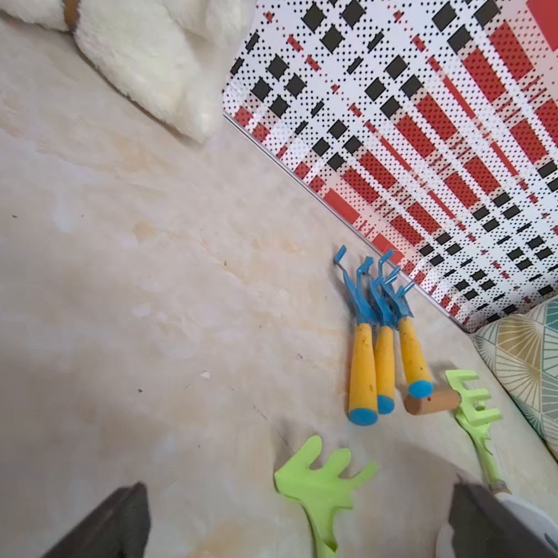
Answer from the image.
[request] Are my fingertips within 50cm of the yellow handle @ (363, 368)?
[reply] yep
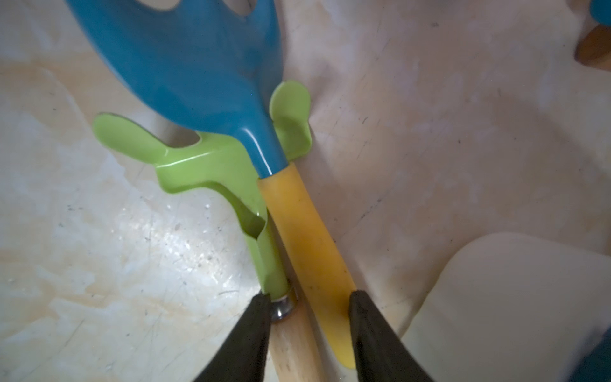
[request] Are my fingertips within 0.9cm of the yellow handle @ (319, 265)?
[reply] nope
